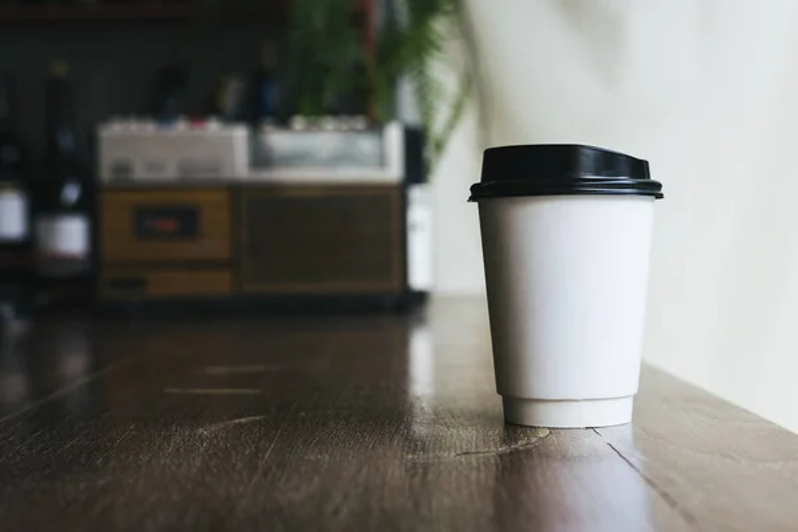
Could you estimate how far the point at (432, 141) is from the camera, in meters? -> 1.745
The black plastic lid at (561, 172) vs the wine bottle at (61, 189), which is nearer the lens? -> black plastic lid
how far the black plastic lid at (561, 172) from the point at (432, 141)
[meters] -> 1.015
Out of the point at (585, 431) and the point at (400, 213), which one is the farther away? -> point at (400, 213)
How far apart, point to point, are the point at (585, 431) and the disposable coffee cup at (565, 278), in meters? -> 0.076
Depth of the disposable coffee cup at (565, 278) from the viewer, in meters? -> 0.744
Estimate the real-world distance between the wine bottle at (61, 189) and the point at (512, 234). [meters] -> 1.242
Tell me how far into the scene the point at (512, 234) sits, measured from the camera. [meters] -> 0.747
